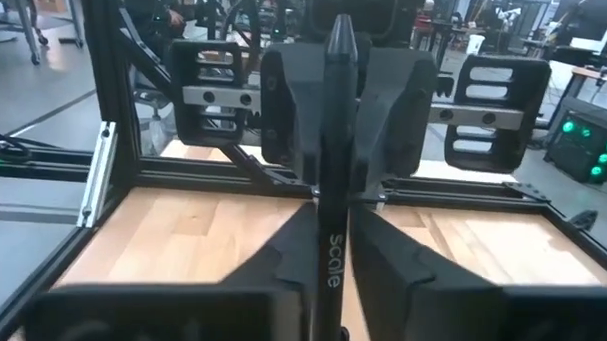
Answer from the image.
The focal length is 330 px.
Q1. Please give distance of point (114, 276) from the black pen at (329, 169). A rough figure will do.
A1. 365 millimetres.

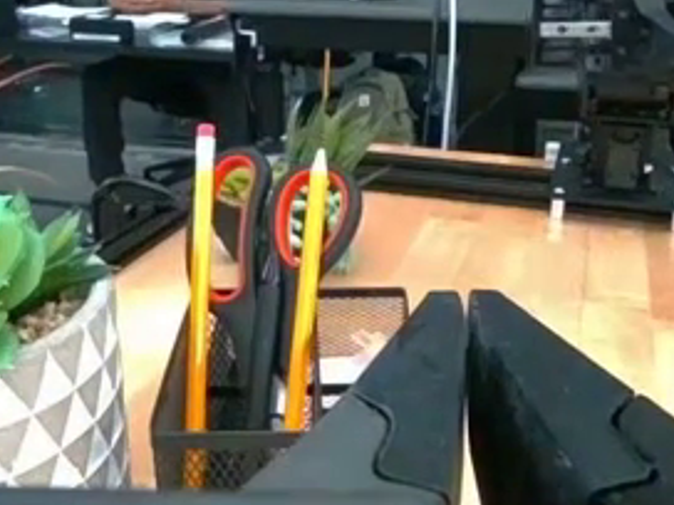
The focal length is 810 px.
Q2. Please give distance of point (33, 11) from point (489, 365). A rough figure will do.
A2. 2631 millimetres.

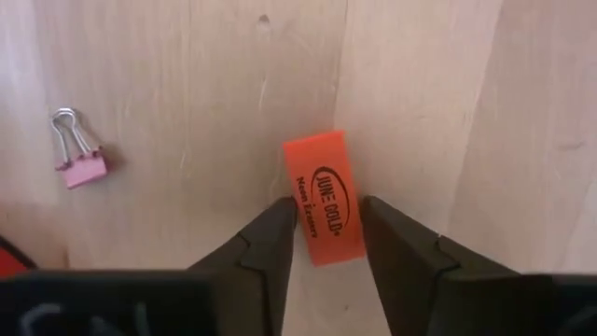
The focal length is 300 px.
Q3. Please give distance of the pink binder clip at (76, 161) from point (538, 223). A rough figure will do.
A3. 160 millimetres.

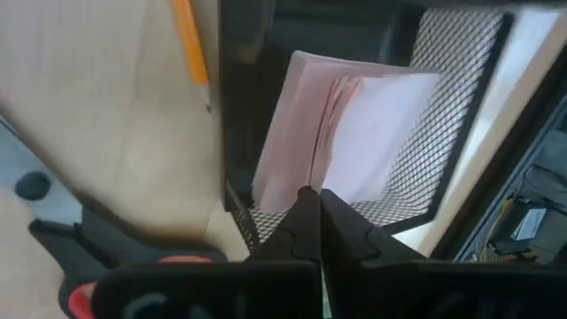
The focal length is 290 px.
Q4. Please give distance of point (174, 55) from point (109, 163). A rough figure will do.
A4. 54 millimetres.

